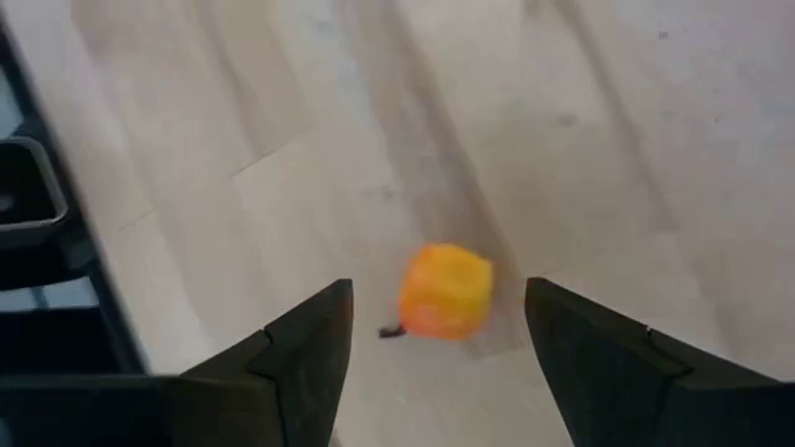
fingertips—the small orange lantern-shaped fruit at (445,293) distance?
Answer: Around 0.3 centimeters to the small orange lantern-shaped fruit at (445,293).
